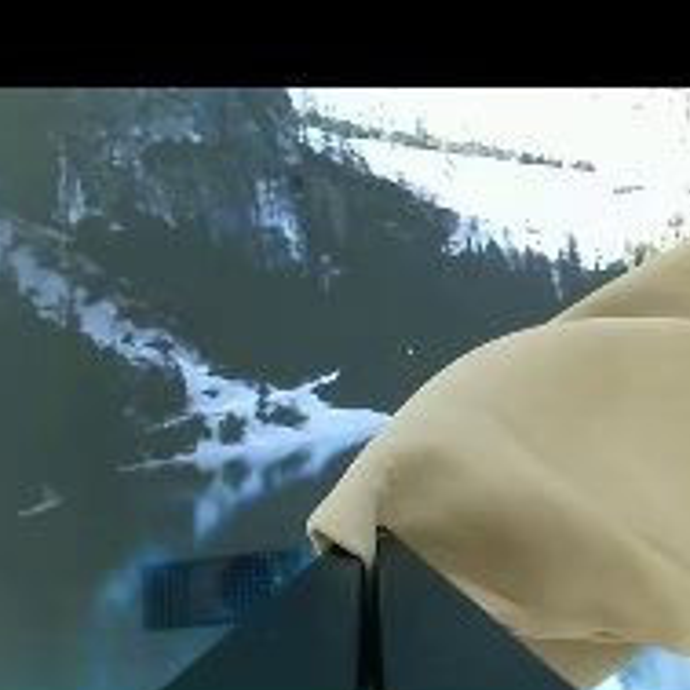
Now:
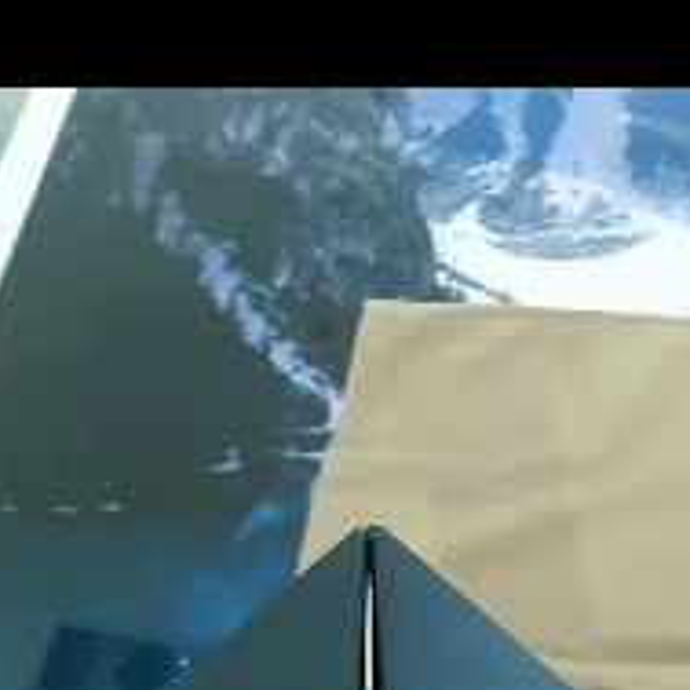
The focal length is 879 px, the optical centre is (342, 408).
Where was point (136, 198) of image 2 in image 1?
out of view
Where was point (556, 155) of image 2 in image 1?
out of view
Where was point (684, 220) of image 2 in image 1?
out of view
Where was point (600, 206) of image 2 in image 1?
out of view
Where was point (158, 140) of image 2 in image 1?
out of view
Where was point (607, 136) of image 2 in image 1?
out of view
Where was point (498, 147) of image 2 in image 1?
out of view
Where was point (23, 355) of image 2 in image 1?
out of view
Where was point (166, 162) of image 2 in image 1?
out of view
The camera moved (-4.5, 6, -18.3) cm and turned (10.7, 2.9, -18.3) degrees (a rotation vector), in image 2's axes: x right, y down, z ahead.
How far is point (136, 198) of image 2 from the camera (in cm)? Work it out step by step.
Match in image 1: out of view, so can't triangulate
Depth by eye ~ 58.8 cm
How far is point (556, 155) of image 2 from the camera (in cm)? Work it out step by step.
Match in image 1: out of view, so can't triangulate
Depth by eye ~ 58.6 cm
